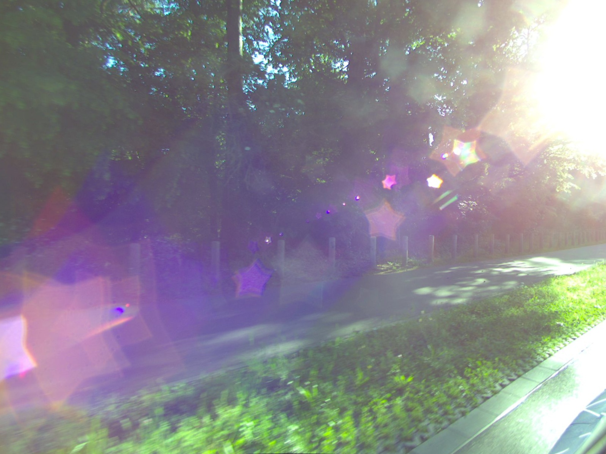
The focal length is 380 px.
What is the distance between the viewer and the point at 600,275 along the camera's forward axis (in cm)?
1031

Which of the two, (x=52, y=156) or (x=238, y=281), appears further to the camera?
(x=238, y=281)

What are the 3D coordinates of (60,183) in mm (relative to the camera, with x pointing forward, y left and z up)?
(6433, 4229, 729)

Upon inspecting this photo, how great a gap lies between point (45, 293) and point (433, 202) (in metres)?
15.5

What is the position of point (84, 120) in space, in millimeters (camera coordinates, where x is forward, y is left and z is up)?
(6048, 3582, 1681)

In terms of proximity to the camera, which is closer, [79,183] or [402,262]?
[79,183]

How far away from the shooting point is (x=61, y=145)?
5451 millimetres

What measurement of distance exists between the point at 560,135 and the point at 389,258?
18253 mm

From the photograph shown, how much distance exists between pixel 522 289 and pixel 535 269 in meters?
4.51

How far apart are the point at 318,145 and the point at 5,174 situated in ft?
29.7

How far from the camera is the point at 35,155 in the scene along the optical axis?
5224 millimetres

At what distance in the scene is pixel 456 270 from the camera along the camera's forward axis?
11.0 meters

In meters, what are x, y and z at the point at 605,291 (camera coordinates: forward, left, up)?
(8.39, -6.56, -1.36)

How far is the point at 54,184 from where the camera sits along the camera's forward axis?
250 inches

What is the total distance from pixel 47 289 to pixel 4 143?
2454mm

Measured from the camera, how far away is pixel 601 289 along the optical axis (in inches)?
332

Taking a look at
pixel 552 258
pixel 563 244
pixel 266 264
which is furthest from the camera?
pixel 563 244

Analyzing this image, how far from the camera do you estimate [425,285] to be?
8.44m

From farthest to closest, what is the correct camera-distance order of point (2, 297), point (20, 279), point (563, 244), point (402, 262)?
1. point (563, 244)
2. point (402, 262)
3. point (20, 279)
4. point (2, 297)

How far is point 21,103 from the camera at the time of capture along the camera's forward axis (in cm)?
455

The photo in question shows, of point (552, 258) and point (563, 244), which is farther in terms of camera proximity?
point (563, 244)

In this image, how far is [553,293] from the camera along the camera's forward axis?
7.82 meters

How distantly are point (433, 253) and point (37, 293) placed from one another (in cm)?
1270
